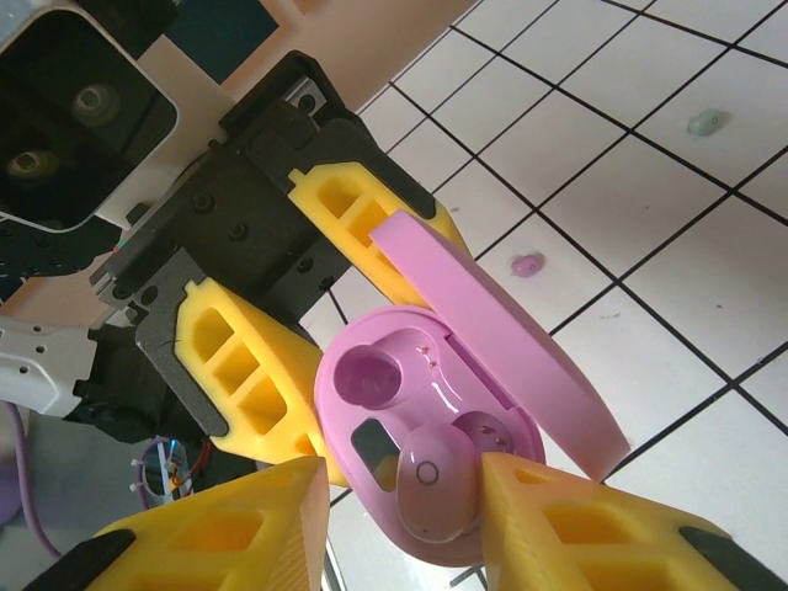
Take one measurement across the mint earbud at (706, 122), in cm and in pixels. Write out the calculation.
Actual size ≈ 2.9 cm
Edges: (690, 133), (724, 112)
Size in the image = √((724 − 690)² + (133 − 112)²) = 40 px
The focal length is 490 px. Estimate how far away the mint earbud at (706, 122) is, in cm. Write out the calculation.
Distance from the camera = focal length × actual size ÷ size in the image = 490 × 2.9 ÷ 40 = 35.5 cm
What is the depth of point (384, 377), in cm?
11.7
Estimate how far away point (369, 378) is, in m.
0.118
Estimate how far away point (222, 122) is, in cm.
14.6
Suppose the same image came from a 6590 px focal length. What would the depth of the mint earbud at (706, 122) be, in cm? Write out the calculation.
Distance from the camera = focal length × actual size ÷ size in the image = 6590 × 2.9 ÷ 40 = 477.8 cm
